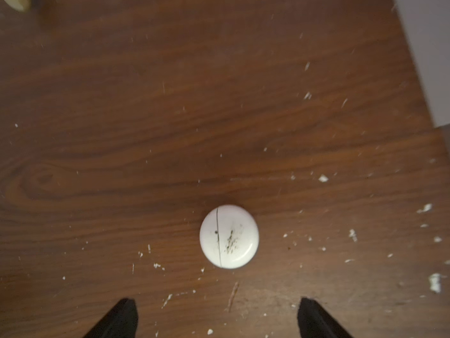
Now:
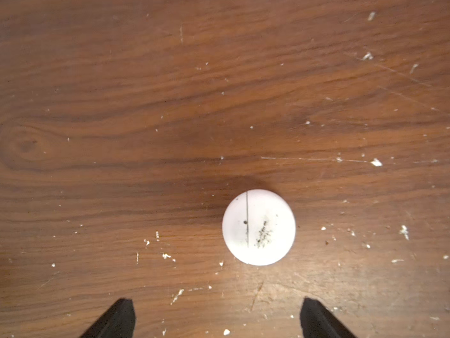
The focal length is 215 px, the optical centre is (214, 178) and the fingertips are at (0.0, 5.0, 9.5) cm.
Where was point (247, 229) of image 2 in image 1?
[218, 238]
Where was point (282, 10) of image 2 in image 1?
[239, 65]
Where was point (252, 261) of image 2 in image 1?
[224, 265]
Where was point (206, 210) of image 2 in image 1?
[188, 224]
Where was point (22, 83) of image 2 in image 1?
[42, 131]
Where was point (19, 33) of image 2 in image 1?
[42, 93]
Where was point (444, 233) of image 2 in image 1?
[386, 235]
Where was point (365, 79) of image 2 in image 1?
[307, 113]
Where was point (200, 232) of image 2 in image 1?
[183, 244]
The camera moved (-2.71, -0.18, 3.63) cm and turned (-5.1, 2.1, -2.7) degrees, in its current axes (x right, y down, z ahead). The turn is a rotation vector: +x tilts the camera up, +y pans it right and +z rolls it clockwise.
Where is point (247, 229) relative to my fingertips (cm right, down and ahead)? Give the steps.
Match in image 1: (218, 238)
Lens distortion: small
Corrected for the turn = (218, 238) rotated by (5.1, -2.1, 2.7) degrees = (208, 218)
Shift in x = 208 - 247 = -39 px
Pixels from centre = 208 - 214 = -6 px
Depth = (focal length · move right - pixels from centre · move ahead) / shift = (215 · (-2.71) - (-6) · 3.63) / (-39) = (-582.65 - (-21.78)) / (-39) = -560.87 / (-39) = 14.4 cm
Right of the camera ≈ 2.2 cm
Down from the camera ≈ 3.2 cm
Offset = (right, down, depth) - fingertips = (2.2, 3.2, 14.4) - (0.0, 5.0, 9.5) = (2.2, -1.8, 4.9) cm
Between the fingers? no
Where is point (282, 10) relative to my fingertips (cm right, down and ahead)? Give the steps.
Match in image 1: (239, 65)
Lens distortion: small
Corrected for the turn = (239, 65) rotated by (5.1, -2.1, 2.7) degrees = (238, 41)
Shift in x = 238 - 282 = -44 px
Pixels from centre = 238 - 214 = 24 px
Depth = (focal length · move right - pixels from centre · move ahead) / shift = (215 · (-2.71) - 24 · 3.63) / (-44) = (-582.65 - 87.12) / (-44) = -669.77 / (-44) = 15.2 cm
Right of the camera ≈ 4.8 cm
Down from the camera ≈ -11.2 cm
Offset = (right, down, depth) - fingertips = (4.8, -11.2, 15.2) - (0.0, 5.0, 9.5) = (4.8, -16.2, 5.7) cm
Between the fingers? no
